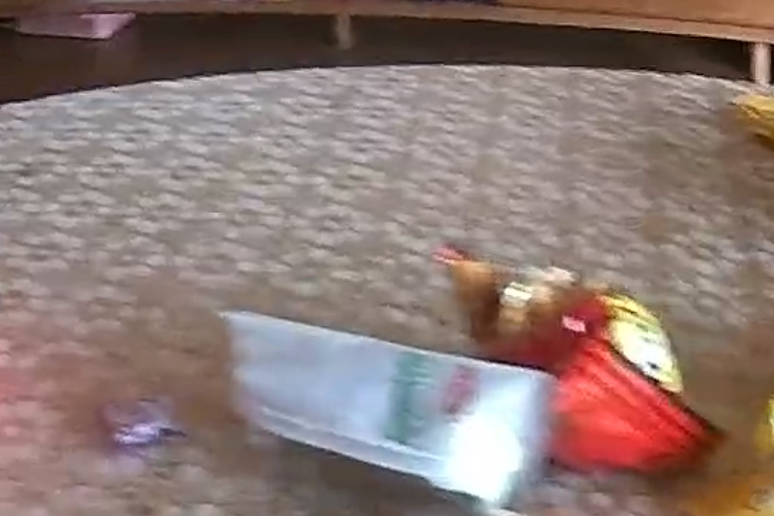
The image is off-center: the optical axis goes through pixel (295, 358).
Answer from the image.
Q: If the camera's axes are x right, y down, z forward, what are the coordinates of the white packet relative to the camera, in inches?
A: (2.8, 1.1, 13.5)
